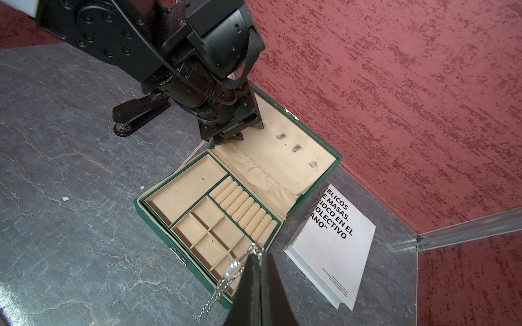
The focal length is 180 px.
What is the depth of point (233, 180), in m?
0.400
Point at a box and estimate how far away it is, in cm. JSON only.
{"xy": [221, 205], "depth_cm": 36.3}
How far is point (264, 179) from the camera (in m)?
0.396
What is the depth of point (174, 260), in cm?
33.2
